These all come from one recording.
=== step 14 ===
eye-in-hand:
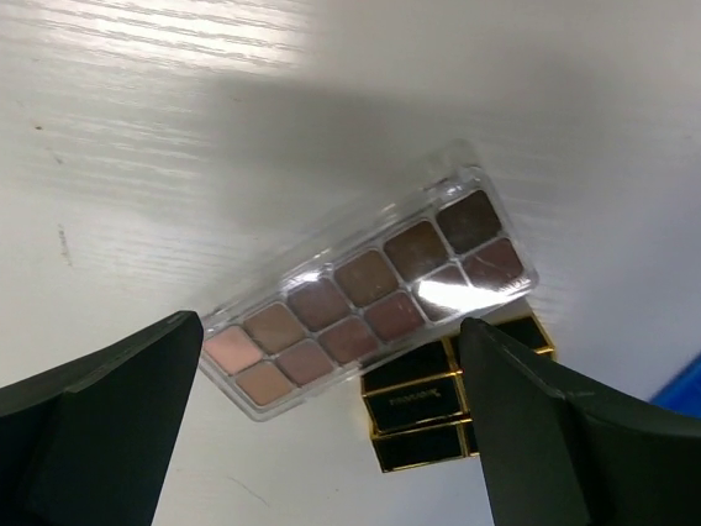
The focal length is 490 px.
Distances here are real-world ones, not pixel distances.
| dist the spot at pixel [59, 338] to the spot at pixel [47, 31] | 116 mm |
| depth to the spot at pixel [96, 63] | 147 mm |
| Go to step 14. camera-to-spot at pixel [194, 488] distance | 239 mm |
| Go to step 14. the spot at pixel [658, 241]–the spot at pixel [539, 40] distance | 89 mm |
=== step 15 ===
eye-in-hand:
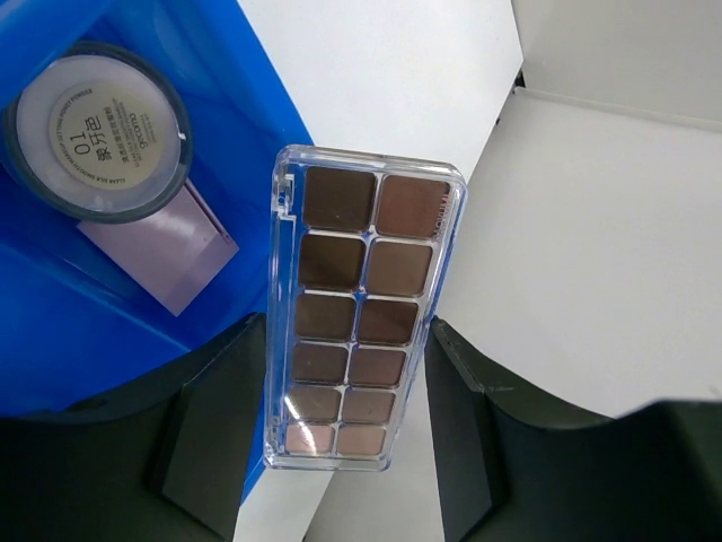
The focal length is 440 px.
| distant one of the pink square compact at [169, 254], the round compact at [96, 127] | the pink square compact |
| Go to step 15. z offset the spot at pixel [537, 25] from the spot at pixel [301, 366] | 327 mm |
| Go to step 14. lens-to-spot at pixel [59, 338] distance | 194 mm |
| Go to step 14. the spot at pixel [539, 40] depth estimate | 147 mm |
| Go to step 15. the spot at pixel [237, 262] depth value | 263 mm |
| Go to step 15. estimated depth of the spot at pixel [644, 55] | 429 mm |
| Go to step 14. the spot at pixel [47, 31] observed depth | 143 mm |
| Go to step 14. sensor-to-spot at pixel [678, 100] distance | 156 mm |
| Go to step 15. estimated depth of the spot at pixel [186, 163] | 175 mm |
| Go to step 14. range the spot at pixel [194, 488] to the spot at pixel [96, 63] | 196 mm |
